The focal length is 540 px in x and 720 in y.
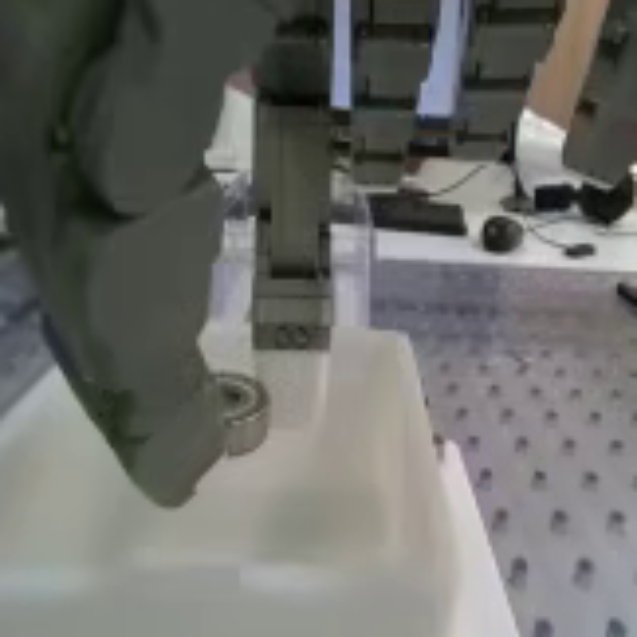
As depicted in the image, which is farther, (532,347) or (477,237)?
(477,237)

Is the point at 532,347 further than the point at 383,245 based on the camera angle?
No

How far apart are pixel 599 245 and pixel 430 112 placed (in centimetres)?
38.9

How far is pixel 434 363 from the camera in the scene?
32.6cm

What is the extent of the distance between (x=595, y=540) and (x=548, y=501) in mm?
24

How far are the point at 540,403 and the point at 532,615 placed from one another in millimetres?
136

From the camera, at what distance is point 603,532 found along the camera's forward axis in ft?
0.65

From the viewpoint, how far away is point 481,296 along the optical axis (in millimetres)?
436

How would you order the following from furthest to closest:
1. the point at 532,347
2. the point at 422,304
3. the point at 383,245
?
the point at 383,245, the point at 422,304, the point at 532,347

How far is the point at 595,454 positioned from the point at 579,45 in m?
2.57

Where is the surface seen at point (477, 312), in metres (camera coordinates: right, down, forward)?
(0.122, -0.003, 0.405)

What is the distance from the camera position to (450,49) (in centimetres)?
106.8

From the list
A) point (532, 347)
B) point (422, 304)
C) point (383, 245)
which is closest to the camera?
point (532, 347)

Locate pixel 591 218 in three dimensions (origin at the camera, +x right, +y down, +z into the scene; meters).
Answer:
(0.568, -0.158, 1.077)

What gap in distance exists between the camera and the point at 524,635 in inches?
6.32

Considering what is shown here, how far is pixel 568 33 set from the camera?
236.9 cm

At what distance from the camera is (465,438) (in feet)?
0.84

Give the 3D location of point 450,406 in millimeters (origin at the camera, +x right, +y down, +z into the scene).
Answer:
(70, 35, 280)

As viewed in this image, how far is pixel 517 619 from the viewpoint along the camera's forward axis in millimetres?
166

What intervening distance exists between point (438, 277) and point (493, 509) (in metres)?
0.28

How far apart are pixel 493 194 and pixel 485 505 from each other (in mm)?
1139

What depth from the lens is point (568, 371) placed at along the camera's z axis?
0.32 meters
